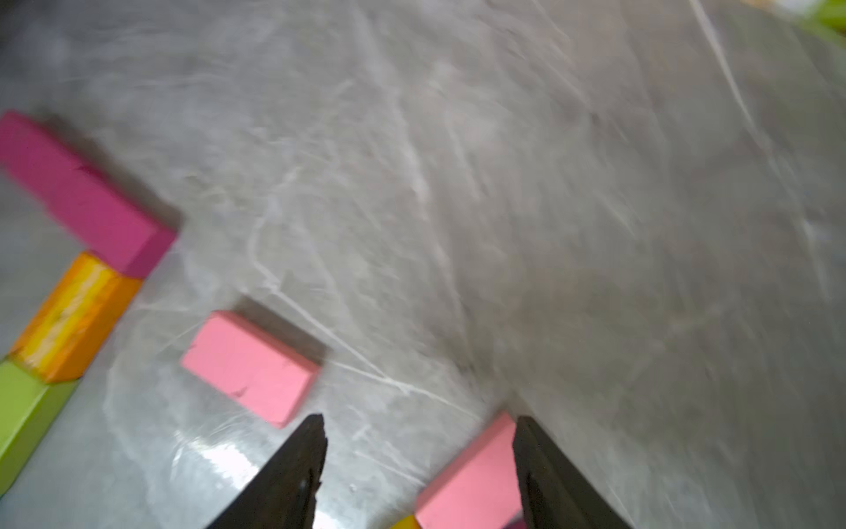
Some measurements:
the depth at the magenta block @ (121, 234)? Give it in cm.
15.7

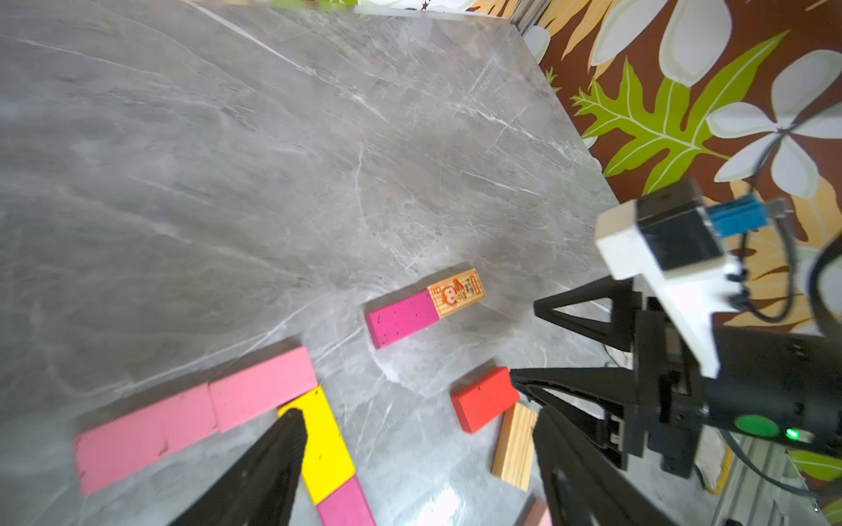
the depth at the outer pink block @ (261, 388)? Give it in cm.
19.5

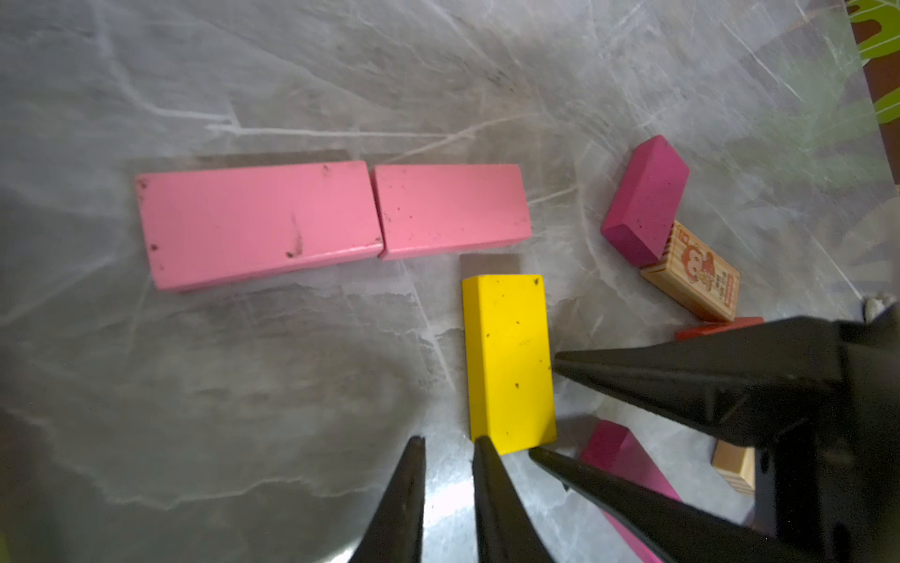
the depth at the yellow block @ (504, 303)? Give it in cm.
11.9

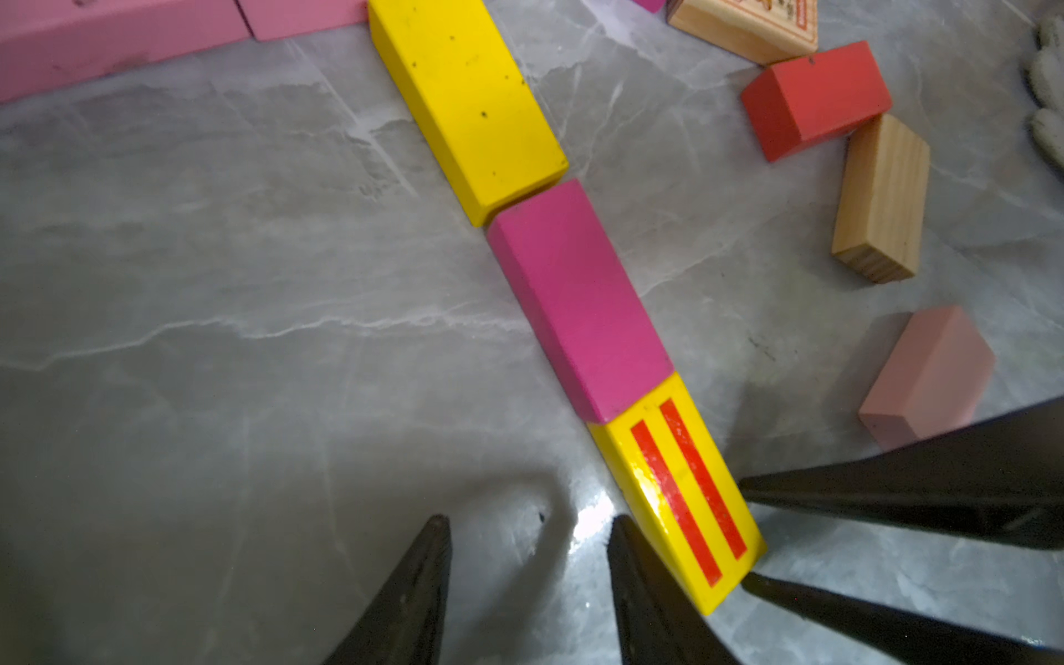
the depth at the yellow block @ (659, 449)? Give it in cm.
10.5

